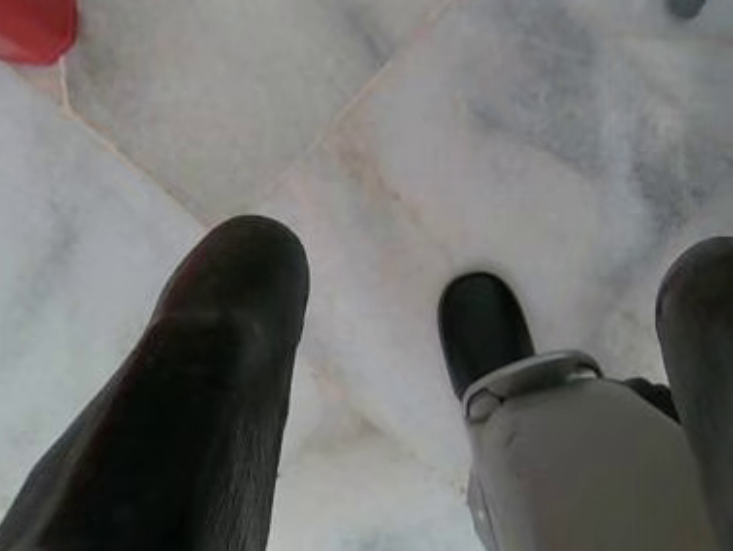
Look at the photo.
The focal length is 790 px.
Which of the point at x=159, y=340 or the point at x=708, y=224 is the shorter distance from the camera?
point at x=159, y=340
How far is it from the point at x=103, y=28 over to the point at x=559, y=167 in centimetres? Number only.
39.3
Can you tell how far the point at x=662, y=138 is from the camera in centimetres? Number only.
62.3
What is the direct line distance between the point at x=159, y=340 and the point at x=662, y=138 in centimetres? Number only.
61.9
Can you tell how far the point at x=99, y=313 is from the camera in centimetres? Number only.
66.4
